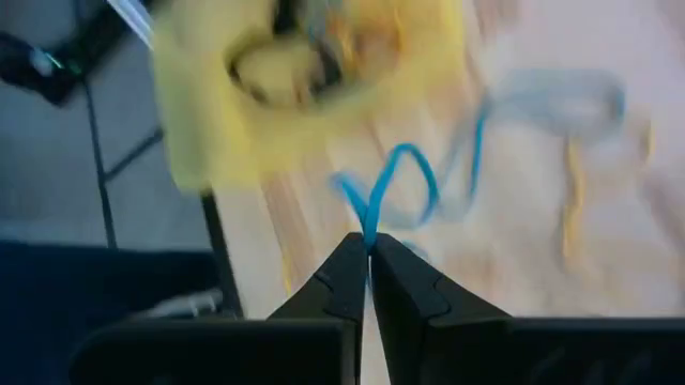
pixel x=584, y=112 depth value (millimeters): 210
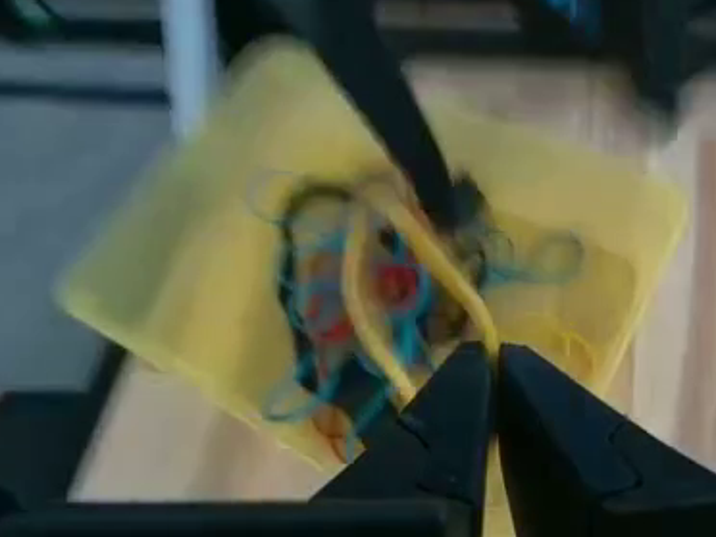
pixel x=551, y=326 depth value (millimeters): 322
